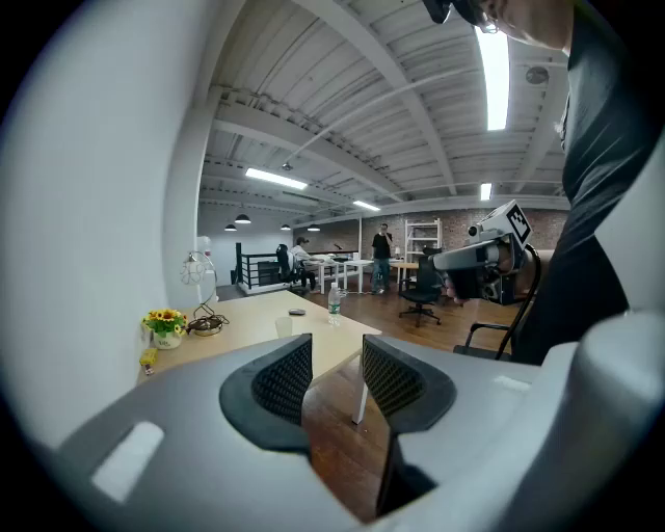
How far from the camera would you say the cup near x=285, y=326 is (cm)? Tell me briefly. Relative to the camera, the cup near x=285, y=326 sits at a depth of 64.8 cm.
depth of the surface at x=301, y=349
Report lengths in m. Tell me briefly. The z-distance from the camera to the surface at x=301, y=349 is 0.084 m.
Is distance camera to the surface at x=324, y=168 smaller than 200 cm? No
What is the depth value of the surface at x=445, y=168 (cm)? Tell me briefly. The surface at x=445, y=168 is at a depth of 227.6 cm.
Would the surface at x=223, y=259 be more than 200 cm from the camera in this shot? Yes
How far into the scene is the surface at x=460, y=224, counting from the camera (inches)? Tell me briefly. The camera sees the surface at x=460, y=224 at a depth of 147.3 in.
